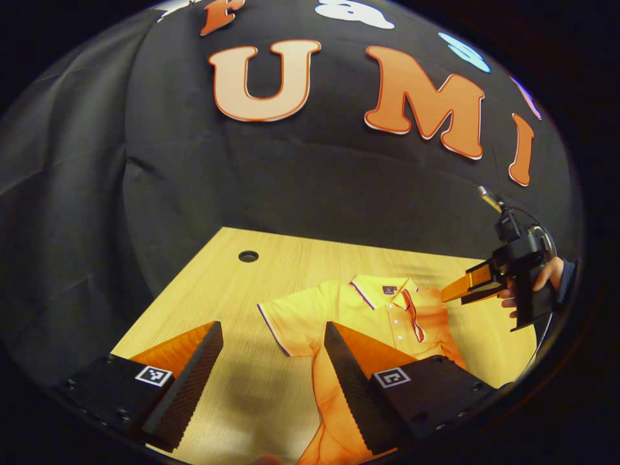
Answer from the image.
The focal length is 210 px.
How far is the surface at <239, 359> from where the picture was taken?
[A] 26 centimetres
[B] 53 centimetres
=> [A] 26 centimetres
Figure out whether the orange shirt seen at <378, 316> or the tabletop seen at <223, 271> is nearer the camera.
[A] the tabletop
[B] the orange shirt
=> [B] the orange shirt
How far does the tabletop seen at <223, 271> sit from the orange shirt seen at <378, 316>?
[A] 108 centimetres
[B] 22 centimetres
[C] 38 centimetres
[D] 64 centimetres
=> [C] 38 centimetres
How far from the camera would you say the surface at <272, 159> is?
[A] 26 centimetres
[B] 107 centimetres
[C] 53 centimetres
[D] 216 centimetres
=> [C] 53 centimetres
Need depth of the surface at <229, 164> from the camera.
[A] 54 centimetres
[B] 33 centimetres
[C] 21 centimetres
[D] 13 centimetres
=> [A] 54 centimetres
